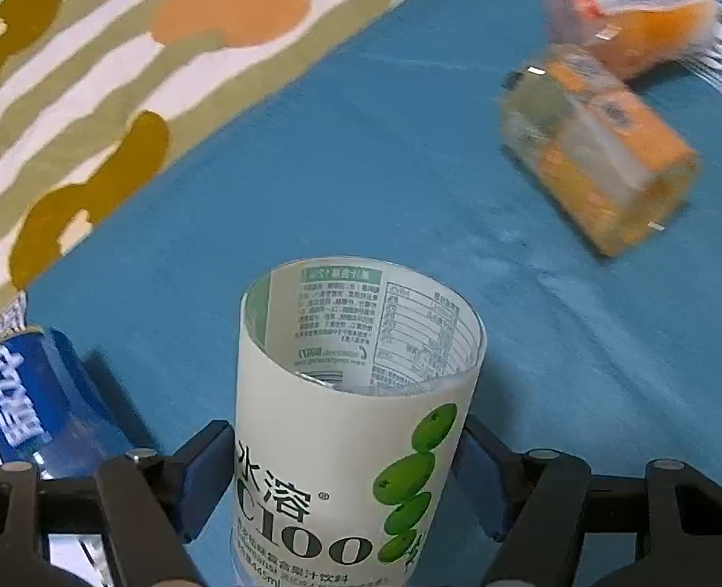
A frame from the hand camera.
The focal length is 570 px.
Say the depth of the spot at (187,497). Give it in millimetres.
105 mm

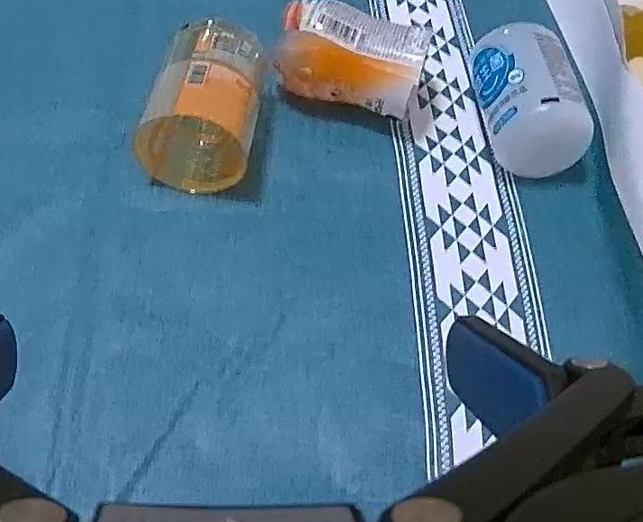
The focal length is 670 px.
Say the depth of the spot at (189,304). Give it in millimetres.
330 mm

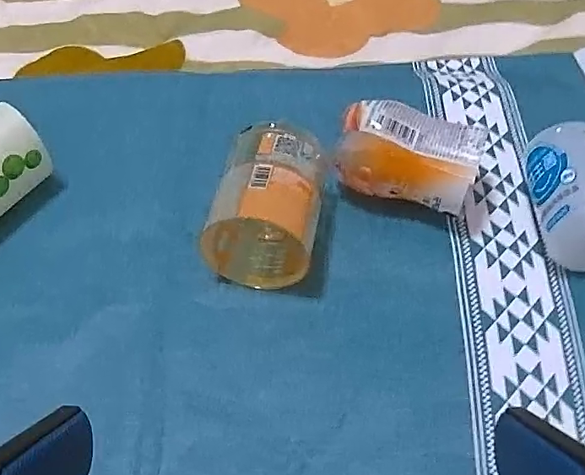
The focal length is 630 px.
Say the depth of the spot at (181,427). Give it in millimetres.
311 mm

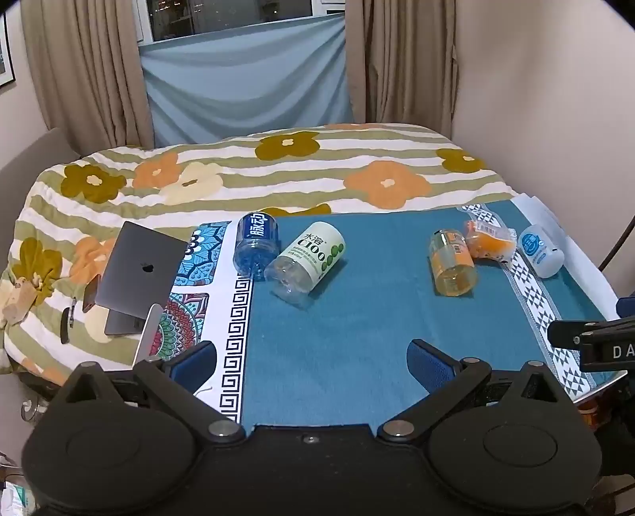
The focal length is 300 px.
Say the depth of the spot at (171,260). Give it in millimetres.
722 mm

